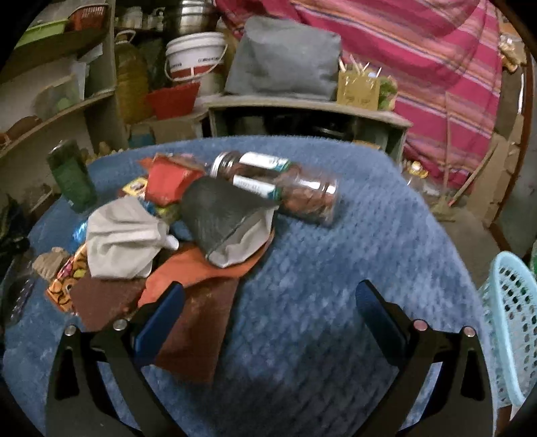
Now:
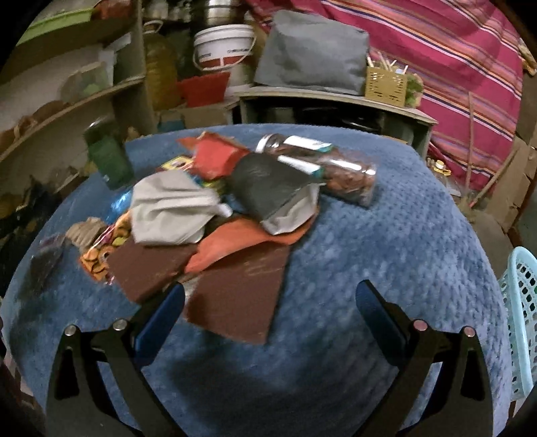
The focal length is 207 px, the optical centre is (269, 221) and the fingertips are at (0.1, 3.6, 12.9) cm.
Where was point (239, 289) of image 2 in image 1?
[186, 328]
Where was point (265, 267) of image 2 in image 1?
[211, 303]
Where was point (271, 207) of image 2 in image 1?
[215, 240]
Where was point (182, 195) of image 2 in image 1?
[131, 228]
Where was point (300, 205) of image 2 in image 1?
[254, 230]
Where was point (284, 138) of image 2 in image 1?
[239, 156]
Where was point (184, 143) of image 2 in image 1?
[142, 165]
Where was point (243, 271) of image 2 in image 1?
[189, 308]
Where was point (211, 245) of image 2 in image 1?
[157, 282]
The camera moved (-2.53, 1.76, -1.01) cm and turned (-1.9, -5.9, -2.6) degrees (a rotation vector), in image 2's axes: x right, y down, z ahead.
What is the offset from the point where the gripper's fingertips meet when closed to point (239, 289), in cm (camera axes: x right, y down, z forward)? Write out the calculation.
Same point in image 1: (186, 328)
Lens distortion: too large to triangulate
Depth by eye ≈ 13.3 cm
Right of the camera ≈ -2.0 cm
Down from the camera ≈ 4.6 cm
Offset = (right, down, depth) - fingertips = (-2.0, 4.6, 13.3) - (0.1, 3.6, 12.9) = (-2.1, 1.0, 0.4) cm
Would closing now pinch that exact spot? maybe
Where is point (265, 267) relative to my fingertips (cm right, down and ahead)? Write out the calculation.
Same point in image 1: (211, 303)
Lens distortion: too large to triangulate
Depth by eye ≈ 14.6 cm
Right of the camera = (x - centre x) · depth / focal length = (265 - 269) · 14.6 / 207 = -0.3 cm
Down from the camera = (y - centre y) · depth / focal length = (267 - 221) · 14.6 / 207 = 3.2 cm
Offset = (right, down, depth) - fingertips = (-0.3, 3.2, 14.6) - (0.1, 3.6, 12.9) = (-0.4, -0.4, 1.7) cm
Would closing now pinch that exact spot? no
